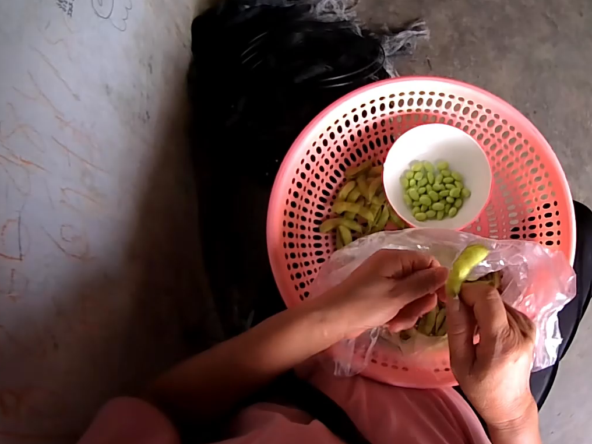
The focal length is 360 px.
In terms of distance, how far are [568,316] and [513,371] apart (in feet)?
0.64

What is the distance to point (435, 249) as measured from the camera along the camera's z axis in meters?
0.34

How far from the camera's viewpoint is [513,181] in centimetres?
39.2

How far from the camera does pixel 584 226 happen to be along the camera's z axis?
0.33 metres

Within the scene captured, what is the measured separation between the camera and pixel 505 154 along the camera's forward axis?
383 mm

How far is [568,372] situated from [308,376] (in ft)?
2.23

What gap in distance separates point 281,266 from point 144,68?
0.48 metres

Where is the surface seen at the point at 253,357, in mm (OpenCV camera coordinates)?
(-43, 118, 307)

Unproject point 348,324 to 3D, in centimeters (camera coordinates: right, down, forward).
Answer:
(4.2, 8.6, 29.4)

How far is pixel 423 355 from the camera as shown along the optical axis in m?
0.34

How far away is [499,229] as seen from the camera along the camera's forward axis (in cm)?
41.9

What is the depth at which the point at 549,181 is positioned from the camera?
0.33 m

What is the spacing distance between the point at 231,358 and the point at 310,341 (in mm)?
78

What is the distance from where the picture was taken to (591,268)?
0.33 m

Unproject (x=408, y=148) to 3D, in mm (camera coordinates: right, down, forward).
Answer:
(129, -88, 401)

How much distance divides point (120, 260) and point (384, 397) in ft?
1.17

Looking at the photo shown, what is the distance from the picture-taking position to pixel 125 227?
0.46 meters

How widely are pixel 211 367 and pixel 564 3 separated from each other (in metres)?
1.39
